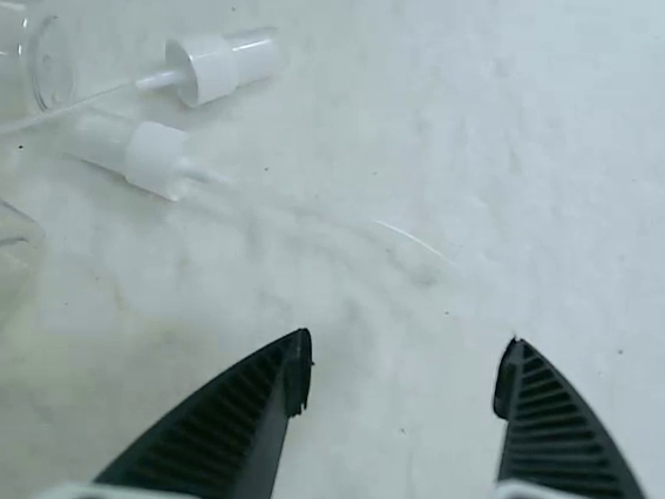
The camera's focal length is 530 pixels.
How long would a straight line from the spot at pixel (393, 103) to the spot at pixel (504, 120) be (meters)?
0.046 m
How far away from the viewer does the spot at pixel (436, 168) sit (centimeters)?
20.0 cm
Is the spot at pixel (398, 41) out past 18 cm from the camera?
yes
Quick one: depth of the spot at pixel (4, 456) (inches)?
5.6 in
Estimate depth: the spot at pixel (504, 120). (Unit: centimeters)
21.4 cm
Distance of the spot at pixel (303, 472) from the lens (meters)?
0.150 m
